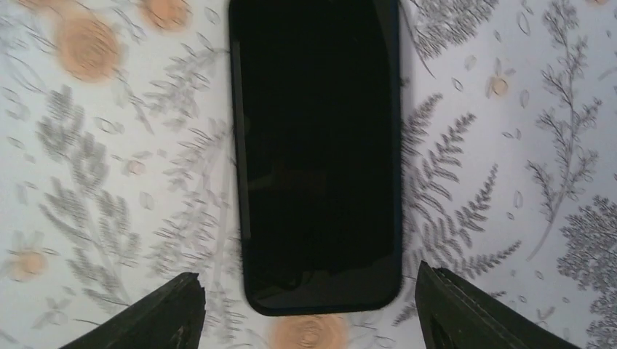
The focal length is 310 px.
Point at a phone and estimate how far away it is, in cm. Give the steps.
Position in the image: (316, 81)
Edges: (236, 158), (399, 154)
Size in pixels = √((399 - 236)² + (158 - 154)²) = 163 px
Real size ≈ 7.7 cm
Distance from the camera = focal length × real size / size in pixels = 310 × 7.7 / 163 = 14.6 cm
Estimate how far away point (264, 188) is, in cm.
14.4
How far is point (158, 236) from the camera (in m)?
0.150
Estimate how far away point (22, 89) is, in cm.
14.0
